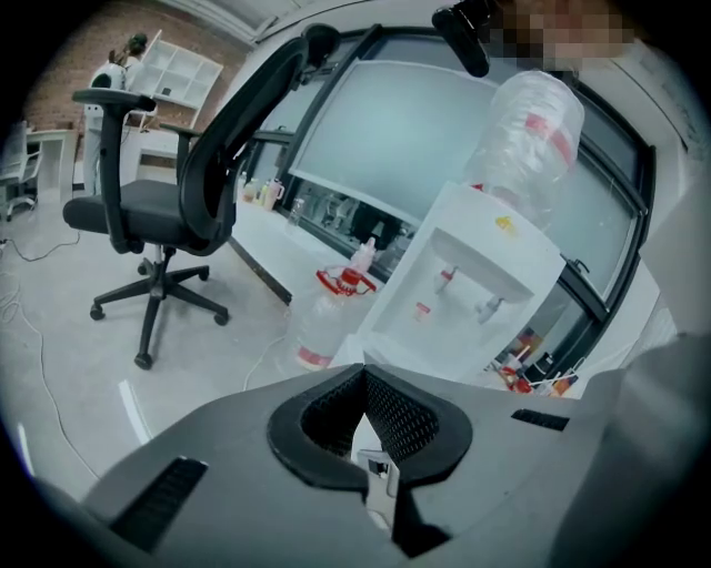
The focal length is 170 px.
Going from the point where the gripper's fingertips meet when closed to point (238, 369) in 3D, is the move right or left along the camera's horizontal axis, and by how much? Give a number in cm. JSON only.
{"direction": "left", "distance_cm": 47.2}

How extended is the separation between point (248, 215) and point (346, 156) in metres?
0.832

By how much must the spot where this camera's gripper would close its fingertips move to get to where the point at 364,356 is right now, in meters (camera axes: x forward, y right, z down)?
(0.305, 0.009, 0.140)

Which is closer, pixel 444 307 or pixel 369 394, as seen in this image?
pixel 369 394

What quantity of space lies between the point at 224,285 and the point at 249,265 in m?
0.307

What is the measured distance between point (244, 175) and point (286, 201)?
0.478 metres

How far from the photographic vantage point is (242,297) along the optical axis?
0.851m

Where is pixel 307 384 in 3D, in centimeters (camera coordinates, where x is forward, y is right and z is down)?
(7.8, -2.7, 5.4)

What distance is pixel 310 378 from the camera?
85mm

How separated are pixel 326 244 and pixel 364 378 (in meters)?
1.109

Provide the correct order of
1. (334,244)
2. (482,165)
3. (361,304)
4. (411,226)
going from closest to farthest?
(482,165)
(361,304)
(411,226)
(334,244)

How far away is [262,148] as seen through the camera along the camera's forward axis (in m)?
1.490

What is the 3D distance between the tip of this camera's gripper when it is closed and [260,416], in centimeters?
7.6

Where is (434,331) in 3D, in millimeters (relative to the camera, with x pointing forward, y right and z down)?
(363, 178, 114)

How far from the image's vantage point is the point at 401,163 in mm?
903

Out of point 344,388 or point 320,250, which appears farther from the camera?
point 320,250

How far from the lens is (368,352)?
0.406 meters

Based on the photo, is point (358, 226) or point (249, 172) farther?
point (249, 172)

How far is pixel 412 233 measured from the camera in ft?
3.302

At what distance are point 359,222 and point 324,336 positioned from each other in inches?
36.06

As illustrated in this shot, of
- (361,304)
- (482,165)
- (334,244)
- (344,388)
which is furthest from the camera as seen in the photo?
(334,244)

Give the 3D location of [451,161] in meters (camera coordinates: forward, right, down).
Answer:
(0.777, 0.539, -0.702)

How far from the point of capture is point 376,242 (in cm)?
114.6

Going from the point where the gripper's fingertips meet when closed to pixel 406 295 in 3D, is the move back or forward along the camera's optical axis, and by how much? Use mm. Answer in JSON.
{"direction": "forward", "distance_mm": 263}

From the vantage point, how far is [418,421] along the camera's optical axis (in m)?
0.060

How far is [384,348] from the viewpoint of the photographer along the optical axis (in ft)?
1.264

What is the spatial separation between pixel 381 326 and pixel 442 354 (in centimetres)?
16.4
